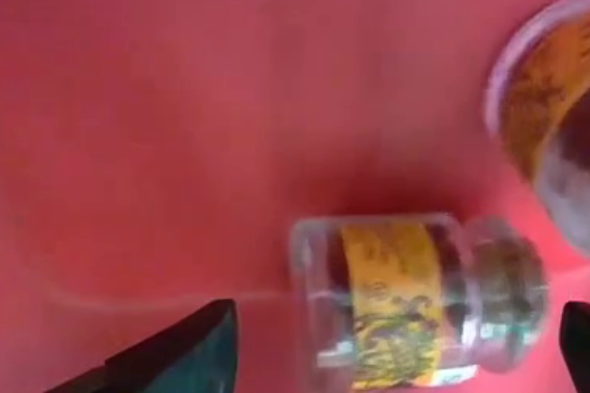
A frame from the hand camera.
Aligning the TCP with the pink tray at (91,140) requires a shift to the left.
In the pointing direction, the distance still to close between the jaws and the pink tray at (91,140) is 0.7 centimeters.
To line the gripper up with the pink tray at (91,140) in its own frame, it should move 6.5 centimeters to the left and 3.8 centimeters up.
